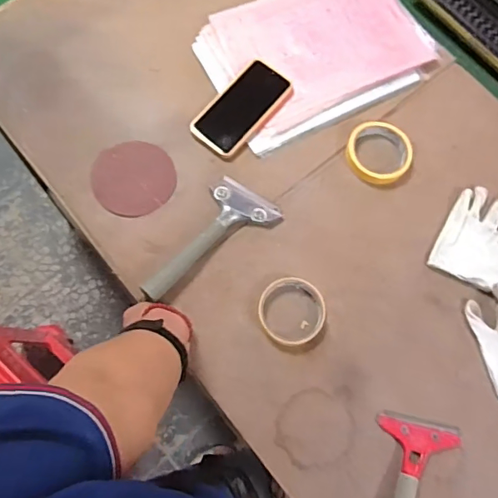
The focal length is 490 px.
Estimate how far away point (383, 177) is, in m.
0.712
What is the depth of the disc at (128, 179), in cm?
69.2
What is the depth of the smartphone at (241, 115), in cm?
73.6
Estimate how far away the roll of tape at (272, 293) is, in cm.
63.7
